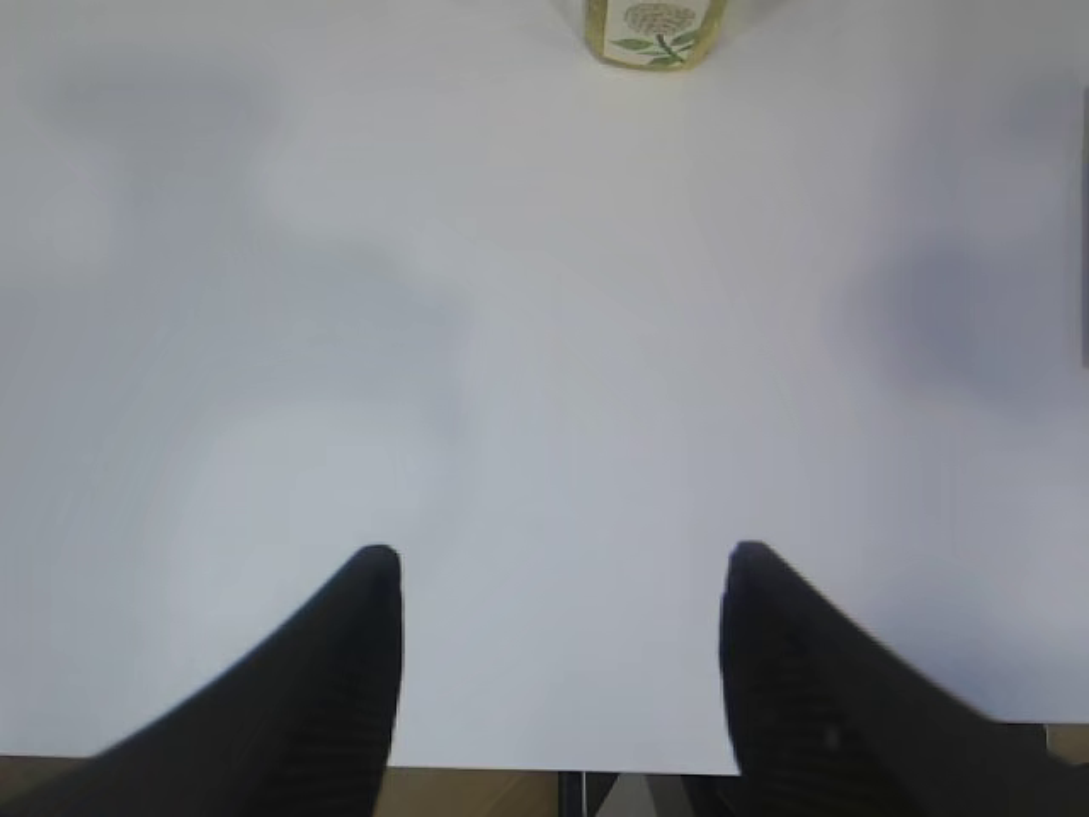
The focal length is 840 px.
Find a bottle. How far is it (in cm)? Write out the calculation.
Position in the image: (644, 34)
Edge pixels: (587, 35), (717, 35)
Size in the image = 717 − 587 = 130 px
True size ≈ 5.6 cm
Distance = focal length × true size ÷ size in the image = 840 × 5.6 ÷ 130 = 36.2 cm
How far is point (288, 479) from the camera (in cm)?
37.3
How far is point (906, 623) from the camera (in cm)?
36.6
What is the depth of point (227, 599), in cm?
36.9
